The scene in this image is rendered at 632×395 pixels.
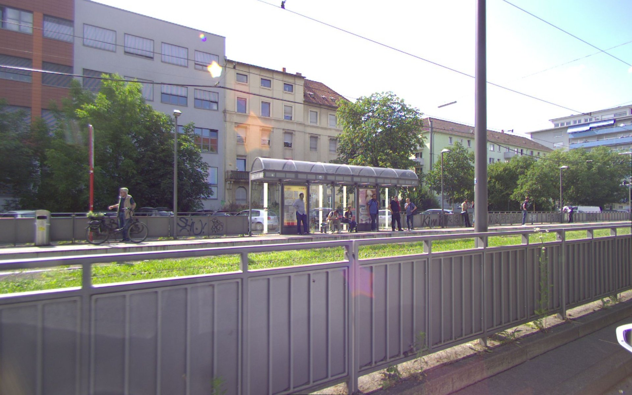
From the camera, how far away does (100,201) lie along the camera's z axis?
2030 centimetres

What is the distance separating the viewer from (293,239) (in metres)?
11.9

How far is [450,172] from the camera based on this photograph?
32648 millimetres

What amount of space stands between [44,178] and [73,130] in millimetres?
5776

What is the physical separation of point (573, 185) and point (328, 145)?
42.2m

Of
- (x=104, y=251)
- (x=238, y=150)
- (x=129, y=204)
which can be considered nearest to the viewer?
(x=104, y=251)

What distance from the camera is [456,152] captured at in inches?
1305

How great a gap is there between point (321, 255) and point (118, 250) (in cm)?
570

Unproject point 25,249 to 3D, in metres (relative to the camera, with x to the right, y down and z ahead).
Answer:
(-7.31, 1.20, 8.10)

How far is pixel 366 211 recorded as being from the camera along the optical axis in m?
16.2

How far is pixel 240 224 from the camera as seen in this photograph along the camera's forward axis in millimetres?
13396

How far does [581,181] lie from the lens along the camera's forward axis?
49.9 metres

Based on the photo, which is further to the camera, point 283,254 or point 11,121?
point 11,121

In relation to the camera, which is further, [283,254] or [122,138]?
[122,138]

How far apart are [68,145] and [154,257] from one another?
15.7 meters

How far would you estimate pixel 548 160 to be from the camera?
50.9 metres

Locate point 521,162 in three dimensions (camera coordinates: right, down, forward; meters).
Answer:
(29.23, -5.23, 46.59)

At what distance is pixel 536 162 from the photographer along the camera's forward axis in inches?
1804

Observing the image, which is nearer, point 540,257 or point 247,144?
point 540,257

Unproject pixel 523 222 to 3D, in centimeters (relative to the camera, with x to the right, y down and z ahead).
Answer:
(1382, 145, 2179)

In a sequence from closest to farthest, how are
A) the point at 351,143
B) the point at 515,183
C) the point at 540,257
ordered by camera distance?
the point at 540,257 < the point at 351,143 < the point at 515,183

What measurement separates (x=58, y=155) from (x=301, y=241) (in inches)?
646

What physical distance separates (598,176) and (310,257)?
222ft
